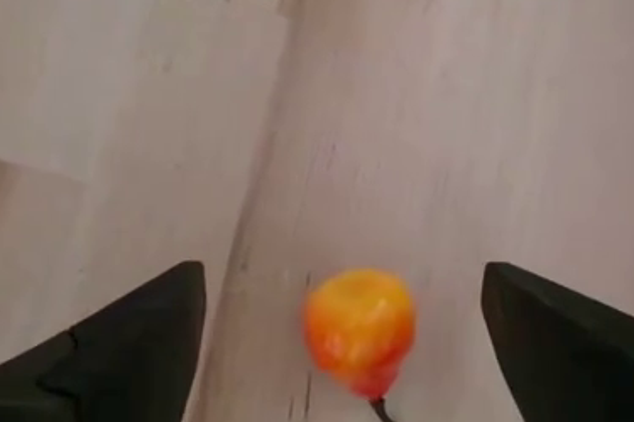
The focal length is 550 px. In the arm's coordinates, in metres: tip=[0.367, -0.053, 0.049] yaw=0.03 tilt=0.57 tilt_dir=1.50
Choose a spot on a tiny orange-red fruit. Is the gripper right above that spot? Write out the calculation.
Tiny orange-red fruit: at (360, 330)
Where the gripper would land: (330, 296)
Gap right in the image ≈ 0.007 m
Gap up in the image ≈ -0.008 m
Image right, in the arm's axes = (cos(yaw), sin(yaw)) = (cos(0.03), sin(0.03)) = (1.000, 0.030)
Image up, in the arm's axes = (-sin(yaw), cos(yaw)) = (-0.030, 1.000)
Move = gap right × image right + gap up × image up = 0.007 × (1.000, 0.030) + (-0.008) × (-0.030, 1.000) = (0.007, -0.008) m
Goal = tip + move = (0.367, -0.053) + (0.007, -0.008) = (0.374, -0.061) m
Distance to move = √(0.007² + (-0.008)²) = 0.011 m
Lined up (within 0.02 m)? 0.011 < 0.02, so yes
